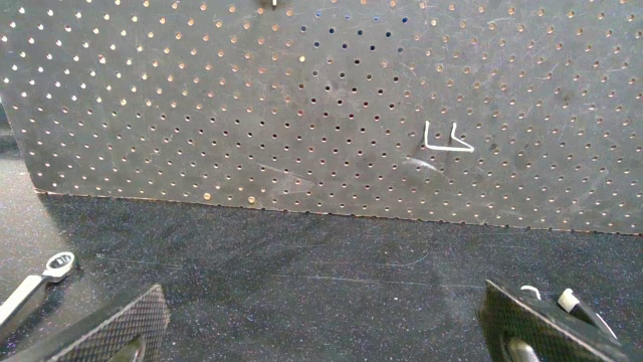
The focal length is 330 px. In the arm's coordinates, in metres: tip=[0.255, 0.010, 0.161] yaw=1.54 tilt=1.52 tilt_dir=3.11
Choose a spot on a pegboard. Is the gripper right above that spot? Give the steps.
Pegboard: pixel (246, 104)
Going straight down, the gripper lands: below the picture
Error right in the picture ≈ -0.084 m
Error up in the picture ≈ 0.253 m
Picture right, in the arm's axes = (cos(yaw), sin(yaw)) = (cos(1.54), sin(1.54)) = (0.031, 1.000)
Picture up, in the arm's axes = (-sin(yaw), cos(yaw)) = (-1.000, 0.031)
Move = error right × picture right + error up × picture up = -0.084 × (0.031, 1.000) + 0.253 × (-1.000, 0.031) = (-0.256, -0.076) m
New position = tip + move = (0.255, 0.010) + (-0.256, -0.076) = (-0.001, -0.066) m
Distance to move = √((-0.256)² + (-0.076)²) = 0.267 m
Lined up (within 0.02 m)? 0.267 ≥ 0.02, so no
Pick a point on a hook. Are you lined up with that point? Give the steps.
Hook: pixel (469, 149)
Going straight down, the gripper lands: below the picture
Error right in the picture ≈ 0.144 m
Error up in the picture ≈ 0.244 m
Picture right, in the arm's axes = (cos(yaw), sin(yaw)) = (cos(1.54), sin(1.54)) = (0.031, 1.000)
Picture up, in the arm's axes = (-sin(yaw), cos(yaw)) = (-1.000, 0.031)
Move = error right × picture right + error up × picture up = 0.144 × (0.031, 1.000) + 0.244 × (-1.000, 0.031) = (-0.240, 0.152) m
New position = tip + move = (0.255, 0.010) + (-0.240, 0.152) = (0.015, 0.162) m
Distance to move = √((-0.240)² + 0.152²) = 0.284 m
Lined up (within 0.02 m)? 0.284 ≥ 0.02, so no
